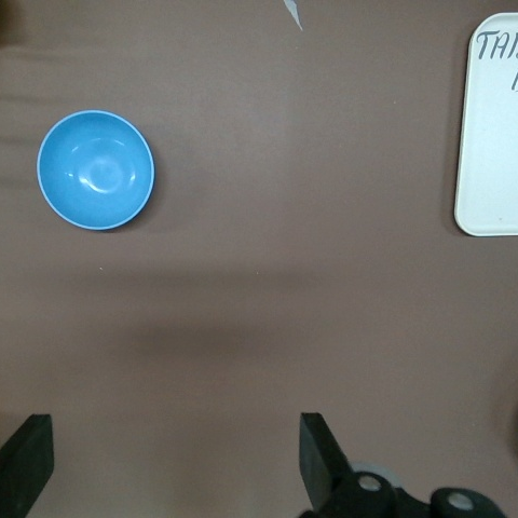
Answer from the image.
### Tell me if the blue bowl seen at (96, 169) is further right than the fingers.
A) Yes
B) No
B

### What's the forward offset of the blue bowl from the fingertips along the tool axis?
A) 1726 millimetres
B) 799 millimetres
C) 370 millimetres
C

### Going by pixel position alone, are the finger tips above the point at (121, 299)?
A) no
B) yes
A

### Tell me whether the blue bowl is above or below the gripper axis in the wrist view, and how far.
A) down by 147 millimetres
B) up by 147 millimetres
B

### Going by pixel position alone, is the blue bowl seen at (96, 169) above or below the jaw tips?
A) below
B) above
B

